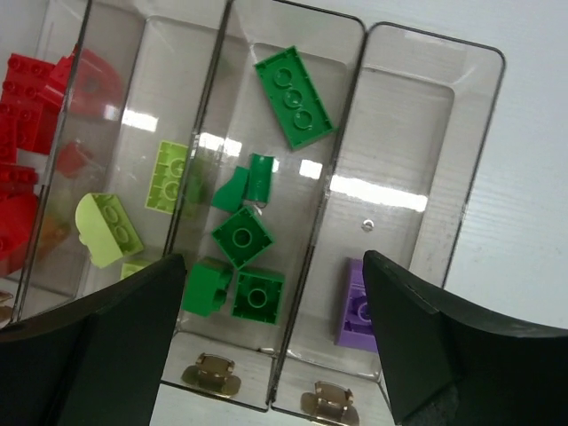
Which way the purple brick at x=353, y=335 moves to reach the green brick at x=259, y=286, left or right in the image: left.
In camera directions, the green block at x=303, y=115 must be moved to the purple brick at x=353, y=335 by 3.4 centimeters to the right, 15.0 centimeters down and 0.7 centimeters back.
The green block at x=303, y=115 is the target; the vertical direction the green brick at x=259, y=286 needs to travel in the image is up.
